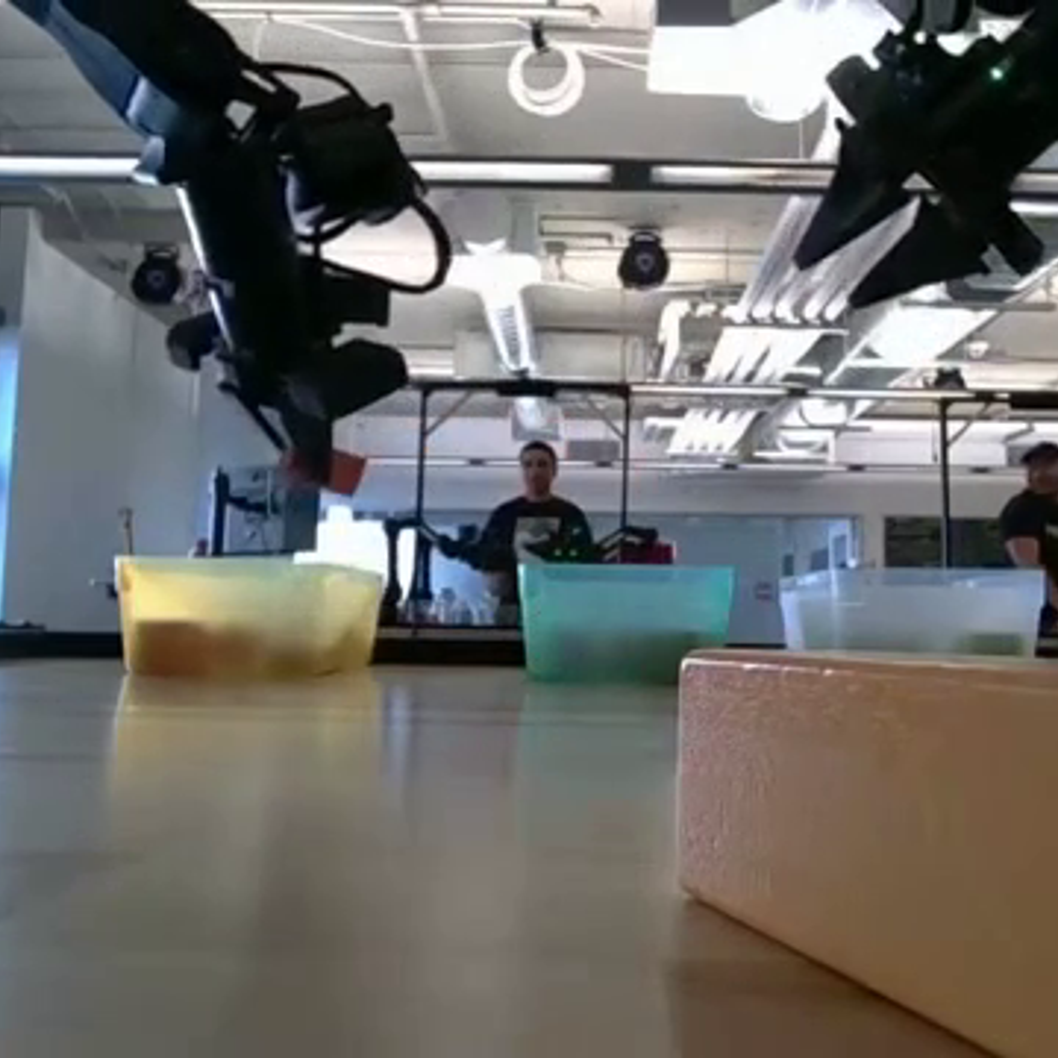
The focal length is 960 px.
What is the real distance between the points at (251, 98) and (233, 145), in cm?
2.7
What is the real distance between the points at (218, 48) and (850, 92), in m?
0.336
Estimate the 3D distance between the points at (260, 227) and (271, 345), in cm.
6.9
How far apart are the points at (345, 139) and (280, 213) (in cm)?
6.2
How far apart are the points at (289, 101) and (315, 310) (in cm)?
11.9
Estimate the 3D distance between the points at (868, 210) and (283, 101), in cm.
32.9
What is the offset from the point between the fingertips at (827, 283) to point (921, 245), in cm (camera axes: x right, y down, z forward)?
5.5, -2.2, -0.4
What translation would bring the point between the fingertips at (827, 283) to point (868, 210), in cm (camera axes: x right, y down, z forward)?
0.4, -2.0, -7.0
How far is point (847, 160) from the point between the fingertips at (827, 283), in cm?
7.6
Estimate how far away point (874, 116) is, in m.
0.453
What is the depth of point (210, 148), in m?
0.526
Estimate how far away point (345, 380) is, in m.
0.541
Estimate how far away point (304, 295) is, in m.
0.582
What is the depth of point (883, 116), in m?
0.451
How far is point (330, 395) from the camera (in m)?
0.538
